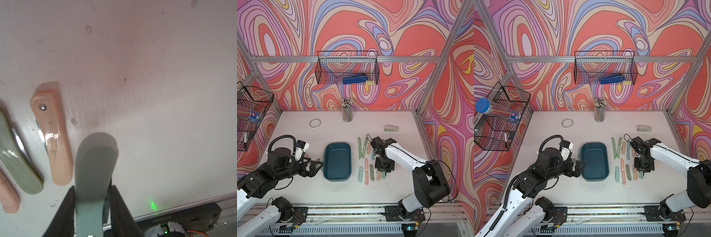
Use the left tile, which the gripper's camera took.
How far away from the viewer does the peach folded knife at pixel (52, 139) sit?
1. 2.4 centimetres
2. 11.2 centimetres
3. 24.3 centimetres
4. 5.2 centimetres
2. 11.2 centimetres
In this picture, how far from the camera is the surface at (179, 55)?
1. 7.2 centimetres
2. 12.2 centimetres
2. 12.2 centimetres
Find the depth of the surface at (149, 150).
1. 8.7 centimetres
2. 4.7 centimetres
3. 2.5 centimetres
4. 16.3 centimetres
4. 16.3 centimetres
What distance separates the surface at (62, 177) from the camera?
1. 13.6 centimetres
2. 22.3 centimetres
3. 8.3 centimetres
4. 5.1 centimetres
1. 13.6 centimetres
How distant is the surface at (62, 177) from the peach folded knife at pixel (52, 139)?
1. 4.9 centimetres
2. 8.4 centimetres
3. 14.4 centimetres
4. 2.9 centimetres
1. 4.9 centimetres
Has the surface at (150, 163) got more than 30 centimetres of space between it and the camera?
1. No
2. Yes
1. No
